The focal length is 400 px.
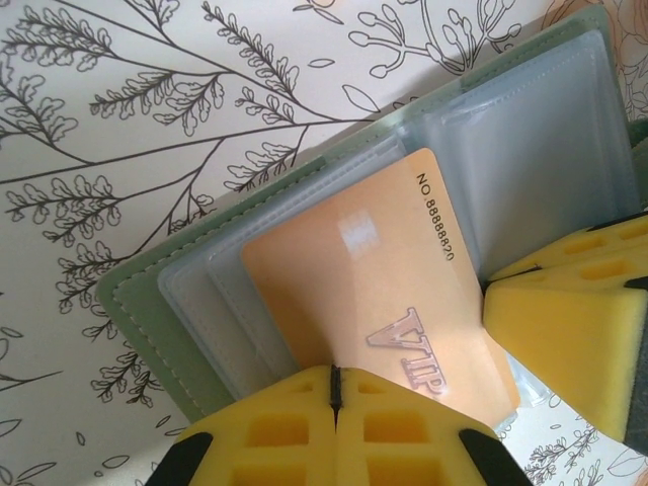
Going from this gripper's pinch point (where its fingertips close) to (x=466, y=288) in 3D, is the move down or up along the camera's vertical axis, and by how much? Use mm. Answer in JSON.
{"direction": "up", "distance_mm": 22}

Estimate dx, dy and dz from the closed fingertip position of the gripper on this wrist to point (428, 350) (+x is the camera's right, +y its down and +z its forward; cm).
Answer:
(2.6, -0.5, 1.4)

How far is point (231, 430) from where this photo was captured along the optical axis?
0.065 metres

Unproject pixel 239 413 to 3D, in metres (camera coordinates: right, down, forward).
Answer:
(-0.016, 0.030, 0.070)

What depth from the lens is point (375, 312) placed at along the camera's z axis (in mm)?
100

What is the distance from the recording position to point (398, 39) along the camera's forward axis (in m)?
0.101

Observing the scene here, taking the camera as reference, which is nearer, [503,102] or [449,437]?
[449,437]

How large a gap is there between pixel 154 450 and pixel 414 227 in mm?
83

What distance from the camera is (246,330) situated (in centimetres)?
9.1

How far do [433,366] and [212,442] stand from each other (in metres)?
0.067

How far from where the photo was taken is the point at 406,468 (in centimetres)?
5.9

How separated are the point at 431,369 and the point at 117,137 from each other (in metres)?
0.096

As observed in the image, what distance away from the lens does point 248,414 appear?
7.0cm

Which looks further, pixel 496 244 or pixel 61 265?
pixel 496 244

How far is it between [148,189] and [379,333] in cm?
6.4

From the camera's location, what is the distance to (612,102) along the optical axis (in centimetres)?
11.7

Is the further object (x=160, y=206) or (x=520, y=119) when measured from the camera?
(x=520, y=119)

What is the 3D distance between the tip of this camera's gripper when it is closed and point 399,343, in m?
0.021

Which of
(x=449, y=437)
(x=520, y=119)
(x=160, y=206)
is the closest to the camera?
(x=449, y=437)

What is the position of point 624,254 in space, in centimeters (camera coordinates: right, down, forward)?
(6.8, 0.3, 9.0)

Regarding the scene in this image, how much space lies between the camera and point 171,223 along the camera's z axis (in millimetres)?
86

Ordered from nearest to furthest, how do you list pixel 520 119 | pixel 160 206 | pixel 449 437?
pixel 449 437 → pixel 160 206 → pixel 520 119

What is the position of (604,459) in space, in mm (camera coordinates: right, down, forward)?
(117, 91, 164)

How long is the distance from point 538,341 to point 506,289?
0.015 meters

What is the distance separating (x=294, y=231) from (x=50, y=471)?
7.4cm

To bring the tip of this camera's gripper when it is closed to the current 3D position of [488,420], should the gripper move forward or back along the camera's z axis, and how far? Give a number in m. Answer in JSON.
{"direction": "forward", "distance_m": 0.027}

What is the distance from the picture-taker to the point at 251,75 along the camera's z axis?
0.088 metres
